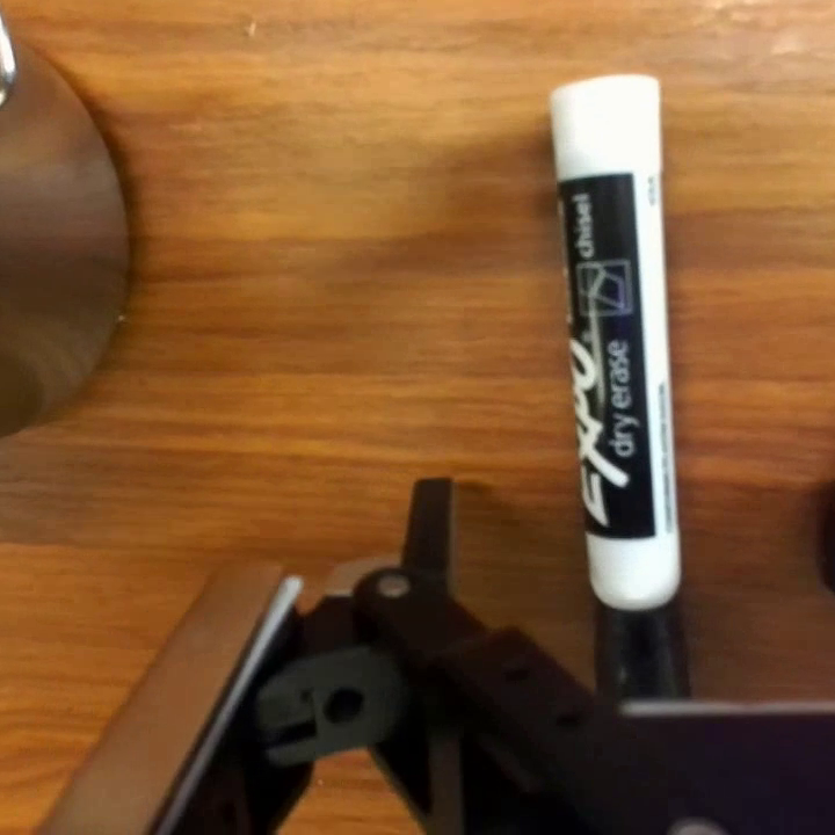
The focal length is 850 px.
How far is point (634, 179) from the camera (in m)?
0.152
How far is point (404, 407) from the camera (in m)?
0.185
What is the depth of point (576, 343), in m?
0.162
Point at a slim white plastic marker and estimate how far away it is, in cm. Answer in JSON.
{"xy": [607, 108], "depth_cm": 14.9}
